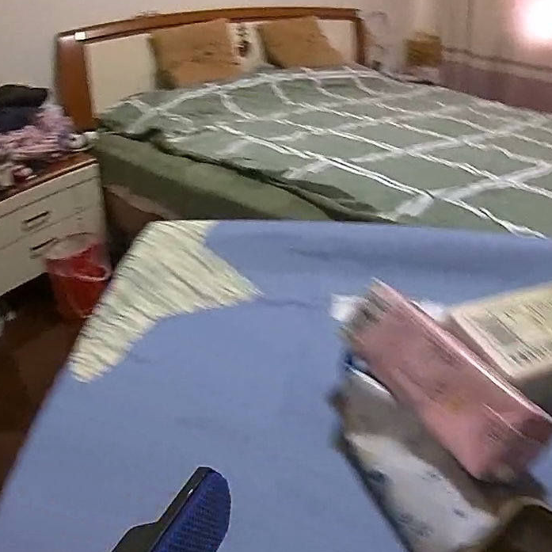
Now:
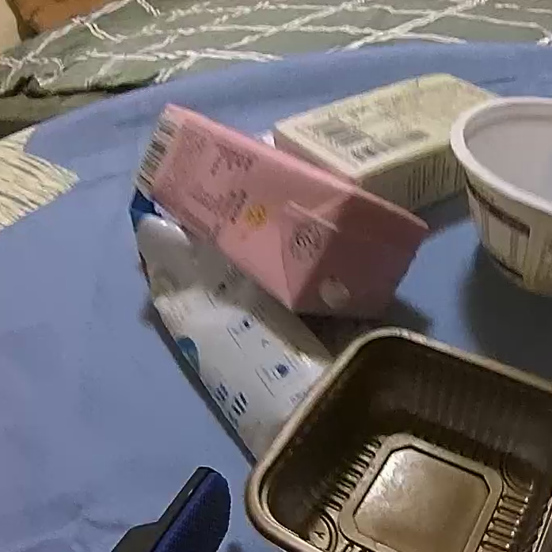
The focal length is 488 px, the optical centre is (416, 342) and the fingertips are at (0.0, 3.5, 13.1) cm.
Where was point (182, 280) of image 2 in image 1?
[377, 427]
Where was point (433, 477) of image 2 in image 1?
out of view
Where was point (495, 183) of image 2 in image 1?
out of view
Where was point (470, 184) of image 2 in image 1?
out of view
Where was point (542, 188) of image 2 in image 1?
out of view
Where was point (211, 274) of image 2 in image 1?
[403, 429]
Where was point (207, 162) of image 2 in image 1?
[417, 349]
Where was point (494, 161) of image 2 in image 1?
out of view
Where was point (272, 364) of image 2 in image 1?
[452, 508]
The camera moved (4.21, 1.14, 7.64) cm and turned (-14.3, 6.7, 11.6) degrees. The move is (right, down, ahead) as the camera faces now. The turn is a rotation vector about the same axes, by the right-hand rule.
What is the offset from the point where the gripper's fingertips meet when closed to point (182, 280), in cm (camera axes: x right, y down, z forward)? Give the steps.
Same point in image 1: (377, 427)
Lens distortion: too large to triangulate
Depth by eye ~ 16.3 cm
Right of the camera ~ -8.6 cm
Down from the camera ~ -2.2 cm
From the fingertips = (right, down, depth) - fingertips = (-8.6, -2.2, 16.3) - (0.0, 3.5, 13.1) = (-8.6, -5.7, 3.2) cm
Is that point where the fingertips would close? no
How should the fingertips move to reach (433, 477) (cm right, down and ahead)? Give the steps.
Same point in image 1: out of view, so can't triangulate
Depth by eye ~ 13.2 cm
Right of the camera ~ 0.5 cm
Down from the camera ~ 3.8 cm
From the fingertips = (right, down, depth) - fingertips = (0.5, 3.8, 13.2) - (0.0, 3.5, 13.1) = (0.5, 0.3, 0.1) cm
Is that point where the fingertips would close? yes
